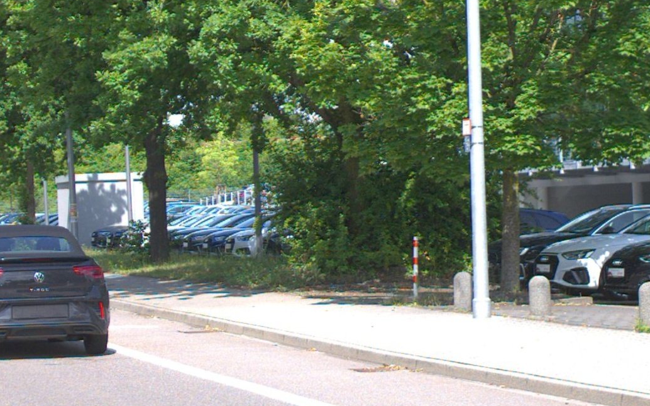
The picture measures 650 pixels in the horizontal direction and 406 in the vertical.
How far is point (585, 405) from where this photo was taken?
1730cm

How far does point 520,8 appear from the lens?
30130 millimetres

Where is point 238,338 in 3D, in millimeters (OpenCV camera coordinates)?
(-1106, 1723, 27542)

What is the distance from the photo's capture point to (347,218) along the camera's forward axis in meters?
38.1

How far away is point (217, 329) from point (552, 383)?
11.9 meters

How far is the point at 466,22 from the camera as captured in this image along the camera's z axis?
1098 inches

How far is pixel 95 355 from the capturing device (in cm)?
2473

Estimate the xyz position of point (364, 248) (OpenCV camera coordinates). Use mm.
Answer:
(687, 785, 37575)

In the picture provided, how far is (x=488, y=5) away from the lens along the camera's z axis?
25.9 metres

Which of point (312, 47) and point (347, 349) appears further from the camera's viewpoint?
point (312, 47)

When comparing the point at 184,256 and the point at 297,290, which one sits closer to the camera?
the point at 297,290

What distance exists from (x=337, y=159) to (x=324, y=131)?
0.64m

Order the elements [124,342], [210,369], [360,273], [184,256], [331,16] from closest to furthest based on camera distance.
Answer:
[210,369]
[124,342]
[331,16]
[360,273]
[184,256]

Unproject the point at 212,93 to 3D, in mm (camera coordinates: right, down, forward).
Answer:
(-2095, -2013, 40058)

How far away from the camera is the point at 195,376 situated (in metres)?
21.6

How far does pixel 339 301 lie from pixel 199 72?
8.54 metres

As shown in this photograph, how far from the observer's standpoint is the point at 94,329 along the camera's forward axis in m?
23.8

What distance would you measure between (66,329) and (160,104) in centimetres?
1488

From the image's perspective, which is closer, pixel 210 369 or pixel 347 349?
pixel 210 369

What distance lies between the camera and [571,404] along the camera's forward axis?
57.5 feet

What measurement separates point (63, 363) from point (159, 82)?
556 inches

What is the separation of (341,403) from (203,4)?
23.5 meters

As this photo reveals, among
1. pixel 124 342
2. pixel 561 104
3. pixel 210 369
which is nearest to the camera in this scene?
pixel 210 369
